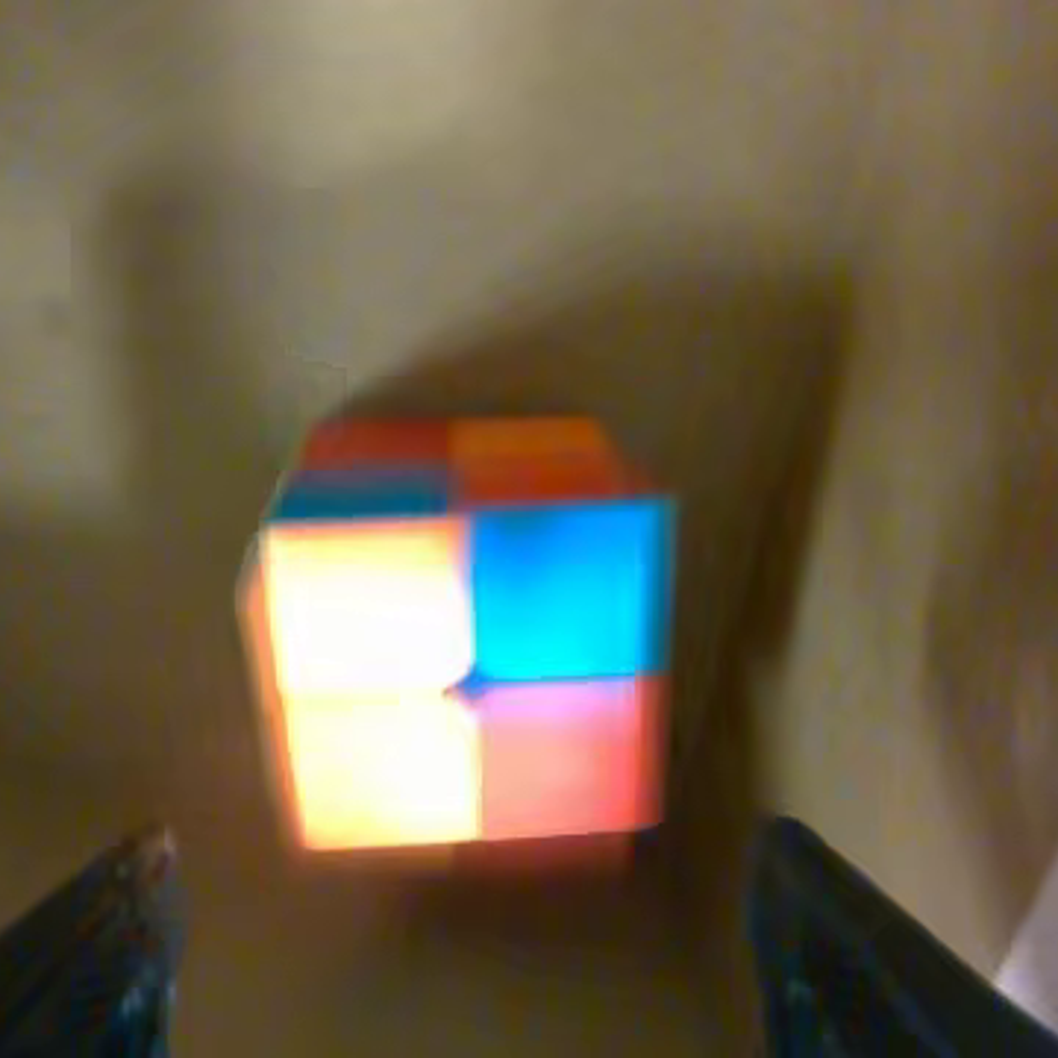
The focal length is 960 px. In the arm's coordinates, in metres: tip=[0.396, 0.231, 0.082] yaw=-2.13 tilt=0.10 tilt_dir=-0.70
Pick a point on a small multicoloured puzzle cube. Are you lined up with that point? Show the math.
Small multicoloured puzzle cube: at (456, 574)
Going straight down, the gripper lands at: (435, 707)
Offset right in the picture ~ 0.002 m
Offset up in the picture ~ 0.020 m
Picture right, in the arm's axes = (cos(yaw), sin(yaw)) = (cos(-2.13), sin(-2.13)) = (-0.531, -0.848)
Picture up, in the arm's axes = (-sin(yaw), cos(yaw)) = (0.848, -0.531)
Move = offset right * picture right + offset up * picture up = 0.002 * (-0.531, -0.848) + 0.020 * (0.848, -0.531) = (0.016, -0.012) m
New position = tip + move = (0.396, 0.231) + (0.016, -0.012) = (0.412, 0.219) m
Length of the move = sqrt(0.016**2 + (-0.012)**2) = 0.02000 m
Lined up (within 0.02 m)? 0.02000 >= 0.02, so no
